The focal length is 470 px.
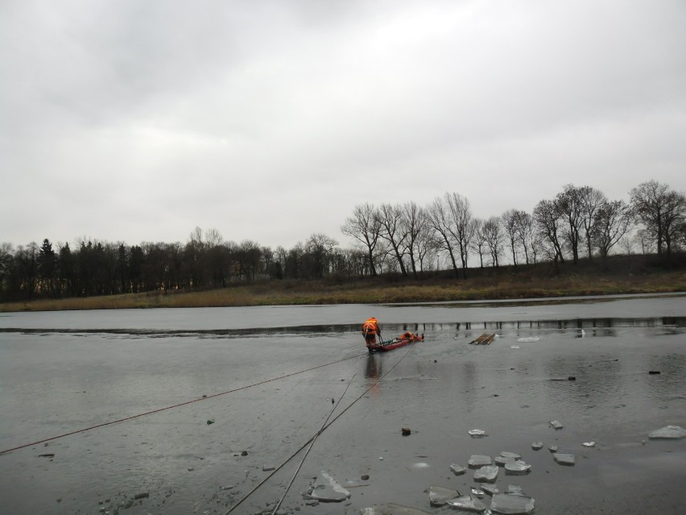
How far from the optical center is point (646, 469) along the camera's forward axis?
4.80 meters

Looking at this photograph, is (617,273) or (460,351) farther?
(617,273)

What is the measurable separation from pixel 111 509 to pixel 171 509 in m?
0.62

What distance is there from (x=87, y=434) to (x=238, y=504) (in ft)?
12.8

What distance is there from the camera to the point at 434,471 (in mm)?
4980

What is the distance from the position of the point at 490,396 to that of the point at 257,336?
1352 cm

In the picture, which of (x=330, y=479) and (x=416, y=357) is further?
(x=416, y=357)

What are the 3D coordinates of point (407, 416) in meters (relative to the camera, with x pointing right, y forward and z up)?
(0.97, 7.09, -2.41)

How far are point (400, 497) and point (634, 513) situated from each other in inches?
77.6

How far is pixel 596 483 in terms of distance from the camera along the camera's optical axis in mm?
4520

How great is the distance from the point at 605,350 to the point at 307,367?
7.62m

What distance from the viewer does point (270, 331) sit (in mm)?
21797

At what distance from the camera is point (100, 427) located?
24.2ft

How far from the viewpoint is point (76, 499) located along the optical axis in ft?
15.7

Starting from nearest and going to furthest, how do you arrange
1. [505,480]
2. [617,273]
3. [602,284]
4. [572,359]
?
[505,480], [572,359], [602,284], [617,273]

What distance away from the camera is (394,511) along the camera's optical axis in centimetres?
414

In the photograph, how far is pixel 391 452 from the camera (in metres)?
5.61

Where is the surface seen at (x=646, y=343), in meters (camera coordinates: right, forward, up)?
(8.17, 12.59, -2.32)

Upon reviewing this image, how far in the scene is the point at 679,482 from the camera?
176 inches

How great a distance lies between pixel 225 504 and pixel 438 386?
212 inches

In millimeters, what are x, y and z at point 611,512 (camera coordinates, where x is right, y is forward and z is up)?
(2290, 3982, -2170)

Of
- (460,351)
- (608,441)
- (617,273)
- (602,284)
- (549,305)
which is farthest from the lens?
(617,273)

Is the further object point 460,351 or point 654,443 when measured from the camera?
point 460,351
